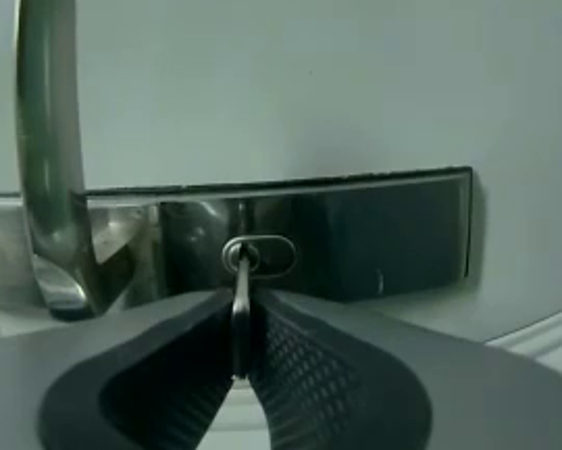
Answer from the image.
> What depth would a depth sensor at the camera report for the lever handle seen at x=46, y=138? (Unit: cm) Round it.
about 9 cm
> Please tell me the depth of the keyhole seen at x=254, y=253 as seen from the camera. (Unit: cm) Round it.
about 16 cm
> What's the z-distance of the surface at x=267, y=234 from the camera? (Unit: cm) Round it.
about 16 cm
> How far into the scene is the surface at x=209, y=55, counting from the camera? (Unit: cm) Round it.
about 14 cm
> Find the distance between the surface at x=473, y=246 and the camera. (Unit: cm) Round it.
about 20 cm
